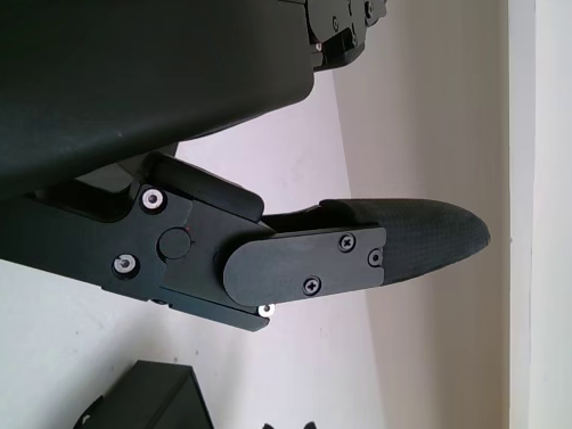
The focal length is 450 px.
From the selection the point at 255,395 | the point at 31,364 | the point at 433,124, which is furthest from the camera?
the point at 433,124

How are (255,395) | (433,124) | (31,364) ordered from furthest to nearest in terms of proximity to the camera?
1. (433,124)
2. (255,395)
3. (31,364)

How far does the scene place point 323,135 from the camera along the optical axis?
1.207 ft

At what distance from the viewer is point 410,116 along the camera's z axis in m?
0.376

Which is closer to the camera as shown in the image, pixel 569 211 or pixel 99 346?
pixel 99 346

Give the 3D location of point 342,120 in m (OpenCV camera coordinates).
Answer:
(0.051, -0.085, 0.401)

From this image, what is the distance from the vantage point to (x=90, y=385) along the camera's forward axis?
0.164m

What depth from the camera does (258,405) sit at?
274 millimetres

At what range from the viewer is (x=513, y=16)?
299mm

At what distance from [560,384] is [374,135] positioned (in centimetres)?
32.1

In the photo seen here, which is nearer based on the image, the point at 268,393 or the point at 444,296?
the point at 268,393

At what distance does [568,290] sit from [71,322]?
1.375ft

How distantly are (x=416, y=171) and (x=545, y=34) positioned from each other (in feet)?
0.460

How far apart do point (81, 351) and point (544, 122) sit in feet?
1.153

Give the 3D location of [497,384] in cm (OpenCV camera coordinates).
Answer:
(21.6, 17.3, 46.4)

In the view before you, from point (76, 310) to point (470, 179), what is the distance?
12.80 inches

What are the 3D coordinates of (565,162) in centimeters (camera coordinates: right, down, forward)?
(22.3, -4.2, 35.7)

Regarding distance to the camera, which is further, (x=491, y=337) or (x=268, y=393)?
(x=491, y=337)

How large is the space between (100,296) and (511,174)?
12.38 inches

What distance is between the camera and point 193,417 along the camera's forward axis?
172 millimetres

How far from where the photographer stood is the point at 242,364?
257 mm

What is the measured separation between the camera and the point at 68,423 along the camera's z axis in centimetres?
15.6

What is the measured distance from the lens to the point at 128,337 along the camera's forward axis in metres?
0.180
